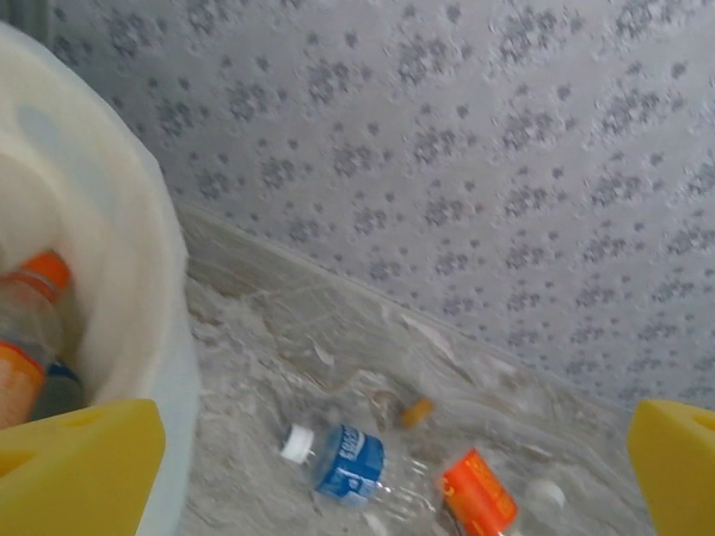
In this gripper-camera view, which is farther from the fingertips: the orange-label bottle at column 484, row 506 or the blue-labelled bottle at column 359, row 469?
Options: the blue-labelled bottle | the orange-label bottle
the orange-label bottle
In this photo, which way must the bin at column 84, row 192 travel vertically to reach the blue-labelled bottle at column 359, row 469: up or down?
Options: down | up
down
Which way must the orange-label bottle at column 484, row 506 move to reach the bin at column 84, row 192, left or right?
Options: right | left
left
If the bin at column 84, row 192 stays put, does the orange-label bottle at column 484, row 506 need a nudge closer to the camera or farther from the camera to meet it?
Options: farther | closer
closer
